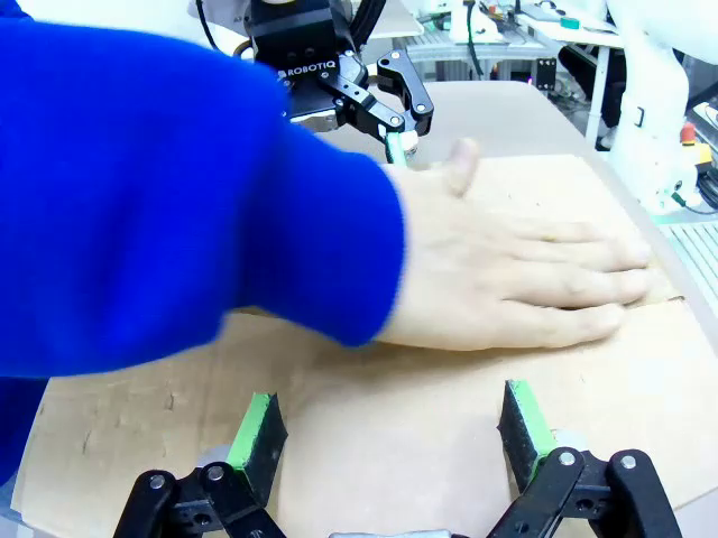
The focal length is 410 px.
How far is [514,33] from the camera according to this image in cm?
146.2

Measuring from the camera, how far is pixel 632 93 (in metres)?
0.493

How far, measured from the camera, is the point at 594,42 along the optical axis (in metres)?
1.275

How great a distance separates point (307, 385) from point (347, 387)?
0.62 inches

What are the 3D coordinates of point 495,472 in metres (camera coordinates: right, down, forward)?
(0.046, 0.066, 0.121)

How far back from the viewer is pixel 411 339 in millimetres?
148

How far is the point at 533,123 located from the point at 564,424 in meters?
0.518

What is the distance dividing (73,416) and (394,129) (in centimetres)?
23.7

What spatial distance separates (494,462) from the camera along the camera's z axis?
12.4 cm

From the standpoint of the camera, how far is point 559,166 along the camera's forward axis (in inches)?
10.29

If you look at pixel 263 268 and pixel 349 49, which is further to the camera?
pixel 349 49

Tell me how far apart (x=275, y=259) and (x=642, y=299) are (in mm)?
182

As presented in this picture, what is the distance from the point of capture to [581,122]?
2.366 meters

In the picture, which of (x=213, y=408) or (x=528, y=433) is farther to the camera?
(x=213, y=408)

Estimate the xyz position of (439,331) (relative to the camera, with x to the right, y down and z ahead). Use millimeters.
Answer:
(30, 21, 148)

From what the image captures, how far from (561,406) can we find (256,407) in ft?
0.358

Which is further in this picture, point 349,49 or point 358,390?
point 349,49

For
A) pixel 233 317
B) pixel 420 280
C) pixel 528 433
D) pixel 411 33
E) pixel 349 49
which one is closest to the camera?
pixel 528 433

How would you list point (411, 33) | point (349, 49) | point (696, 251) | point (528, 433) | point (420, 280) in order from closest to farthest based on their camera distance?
point (528, 433)
point (420, 280)
point (349, 49)
point (696, 251)
point (411, 33)

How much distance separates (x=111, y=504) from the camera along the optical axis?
4.73 inches

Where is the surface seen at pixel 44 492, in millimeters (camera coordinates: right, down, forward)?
(-138, 95, 121)

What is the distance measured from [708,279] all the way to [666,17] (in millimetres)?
389

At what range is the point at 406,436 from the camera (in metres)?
0.136
